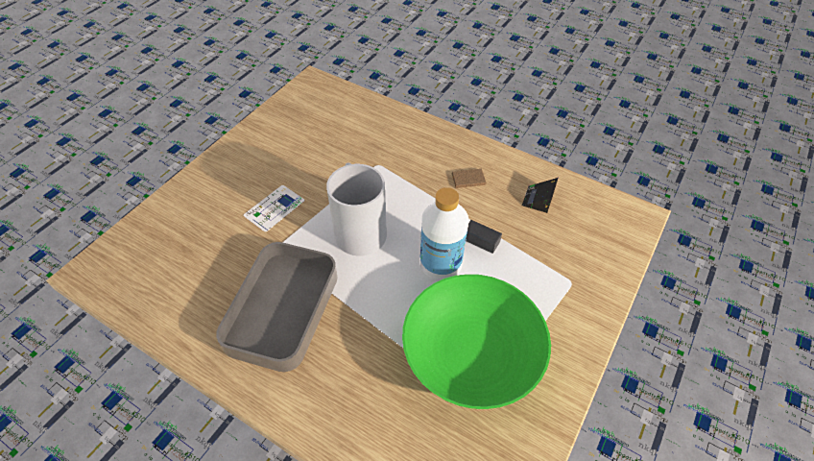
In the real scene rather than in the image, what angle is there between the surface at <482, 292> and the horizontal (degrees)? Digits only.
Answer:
49
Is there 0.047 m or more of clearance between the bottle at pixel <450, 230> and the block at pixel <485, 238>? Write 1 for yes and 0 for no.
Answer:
0
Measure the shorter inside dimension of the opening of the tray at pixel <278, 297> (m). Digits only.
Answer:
0.107
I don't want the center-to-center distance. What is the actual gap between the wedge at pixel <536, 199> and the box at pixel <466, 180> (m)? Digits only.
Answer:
0.067
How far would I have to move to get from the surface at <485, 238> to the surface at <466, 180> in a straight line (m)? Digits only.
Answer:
0.140
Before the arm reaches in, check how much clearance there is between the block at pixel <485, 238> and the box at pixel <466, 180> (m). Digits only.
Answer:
0.088
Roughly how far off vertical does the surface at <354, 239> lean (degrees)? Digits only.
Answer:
0
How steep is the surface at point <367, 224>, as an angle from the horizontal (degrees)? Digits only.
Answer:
90
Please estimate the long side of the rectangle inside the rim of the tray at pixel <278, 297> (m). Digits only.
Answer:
0.167
